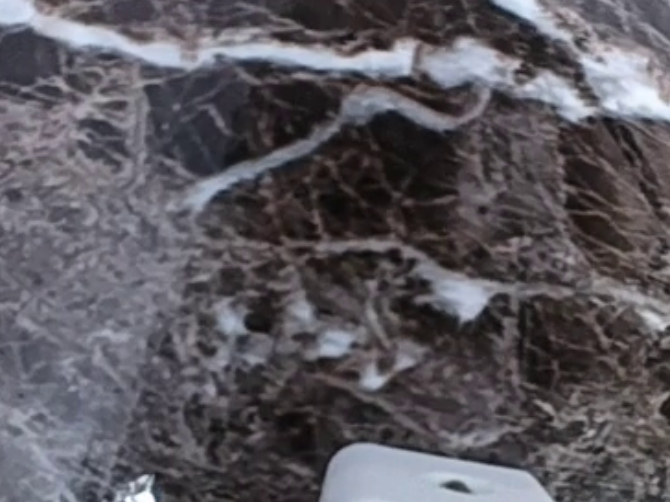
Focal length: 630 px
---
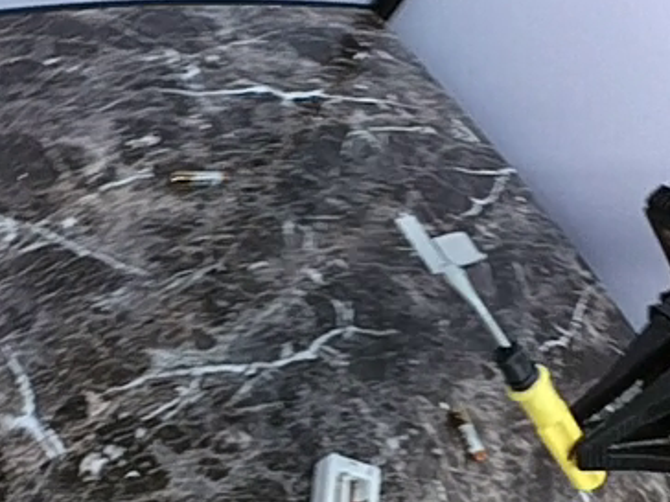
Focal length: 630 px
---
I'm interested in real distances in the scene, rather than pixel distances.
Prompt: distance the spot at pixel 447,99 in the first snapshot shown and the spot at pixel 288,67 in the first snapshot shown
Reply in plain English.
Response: Around 22 mm.

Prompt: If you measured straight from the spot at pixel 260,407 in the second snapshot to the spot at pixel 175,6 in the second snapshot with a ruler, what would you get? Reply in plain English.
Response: I get 421 mm.

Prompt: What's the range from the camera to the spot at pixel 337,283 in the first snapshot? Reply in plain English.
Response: Around 88 mm.

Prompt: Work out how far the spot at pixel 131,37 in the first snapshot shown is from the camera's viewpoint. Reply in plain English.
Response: That's 83 mm.

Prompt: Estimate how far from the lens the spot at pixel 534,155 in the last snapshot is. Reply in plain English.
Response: About 816 mm.

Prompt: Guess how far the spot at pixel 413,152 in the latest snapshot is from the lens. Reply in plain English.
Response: Approximately 653 mm.

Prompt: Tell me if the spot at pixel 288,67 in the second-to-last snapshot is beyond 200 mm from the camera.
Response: No.

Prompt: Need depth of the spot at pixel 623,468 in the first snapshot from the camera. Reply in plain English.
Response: Depth: 93 mm.

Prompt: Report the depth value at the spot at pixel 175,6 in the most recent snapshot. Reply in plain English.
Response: It's 593 mm away.

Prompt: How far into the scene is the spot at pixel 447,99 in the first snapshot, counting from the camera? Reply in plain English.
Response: About 85 mm from the camera.

